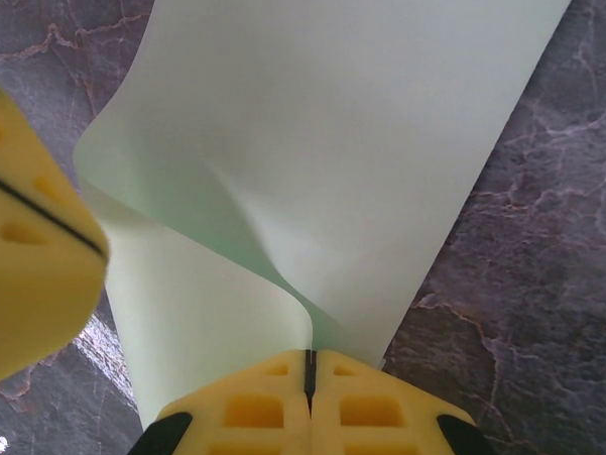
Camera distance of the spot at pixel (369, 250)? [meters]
~0.088 m
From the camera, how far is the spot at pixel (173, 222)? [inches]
~4.3 in
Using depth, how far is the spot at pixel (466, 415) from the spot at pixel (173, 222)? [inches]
~3.3 in
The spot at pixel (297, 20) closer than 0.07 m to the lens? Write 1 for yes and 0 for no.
0
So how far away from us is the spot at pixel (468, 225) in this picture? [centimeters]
~8.0 cm
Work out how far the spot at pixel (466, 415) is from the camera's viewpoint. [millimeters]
~63 mm
